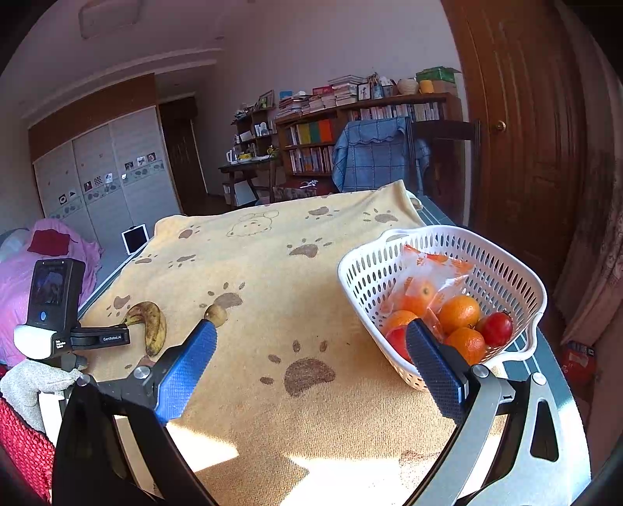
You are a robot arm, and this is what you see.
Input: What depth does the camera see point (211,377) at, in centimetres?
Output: 20.3 cm.
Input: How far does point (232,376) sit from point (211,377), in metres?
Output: 0.023 m.
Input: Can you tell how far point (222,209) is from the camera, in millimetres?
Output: 3579 mm.
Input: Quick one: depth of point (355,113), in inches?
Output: 57.5 in.
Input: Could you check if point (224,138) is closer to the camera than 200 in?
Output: Yes.
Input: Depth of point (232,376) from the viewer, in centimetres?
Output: 20.4 cm.
